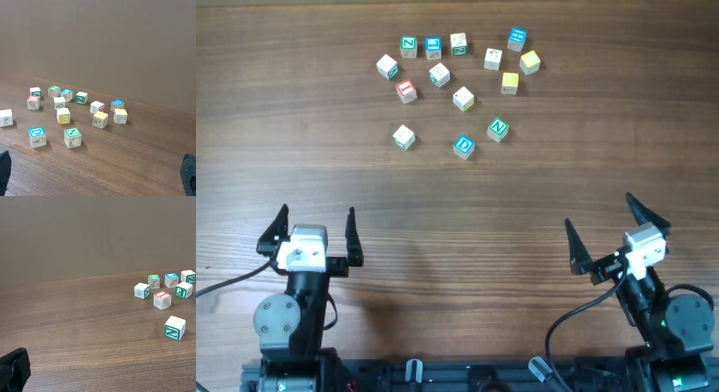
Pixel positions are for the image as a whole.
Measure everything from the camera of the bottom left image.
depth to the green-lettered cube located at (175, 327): 0.319 meters
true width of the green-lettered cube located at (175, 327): 0.037 meters
